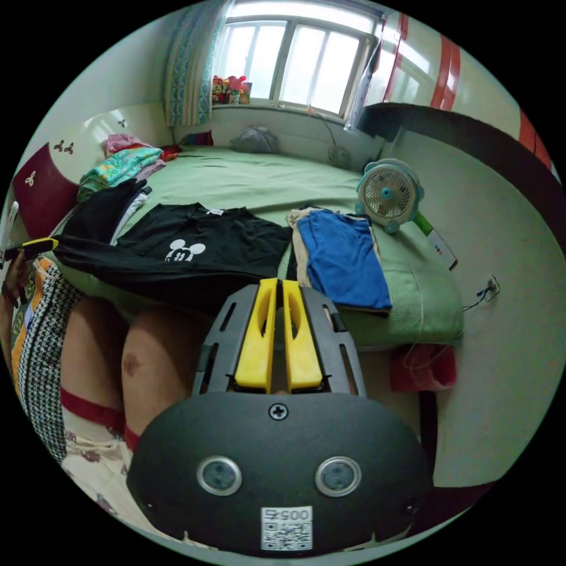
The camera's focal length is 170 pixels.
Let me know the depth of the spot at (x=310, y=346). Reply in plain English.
From the lens, the spot at (x=310, y=346) is about 0.073 m away.
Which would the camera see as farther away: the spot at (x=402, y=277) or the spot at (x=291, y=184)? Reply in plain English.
Checking the spot at (x=402, y=277) against the spot at (x=291, y=184), the farther from the camera turns out to be the spot at (x=291, y=184).
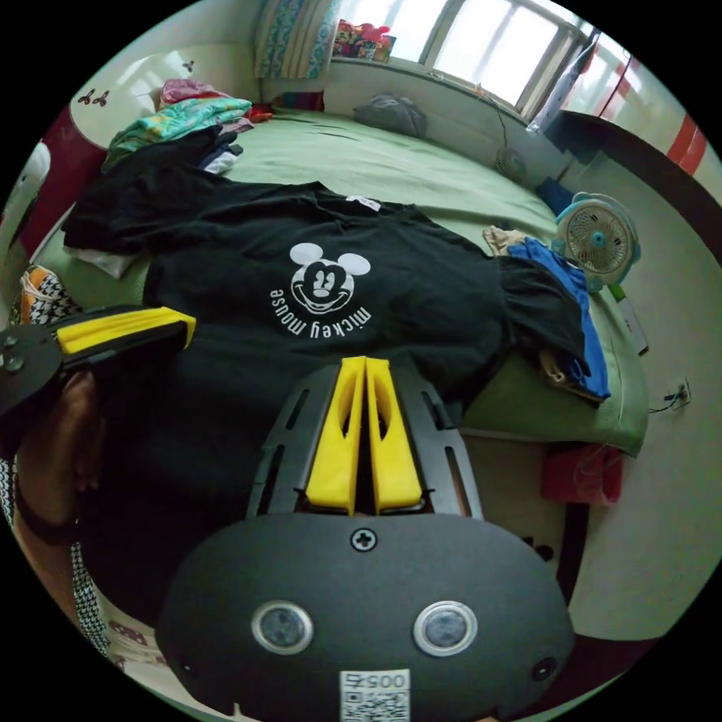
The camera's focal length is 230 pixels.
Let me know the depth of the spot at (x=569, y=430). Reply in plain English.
From the lens, the spot at (x=569, y=430) is about 0.311 m away.
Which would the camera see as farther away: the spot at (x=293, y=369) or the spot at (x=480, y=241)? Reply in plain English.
Checking the spot at (x=293, y=369) against the spot at (x=480, y=241), the farther from the camera turns out to be the spot at (x=480, y=241).
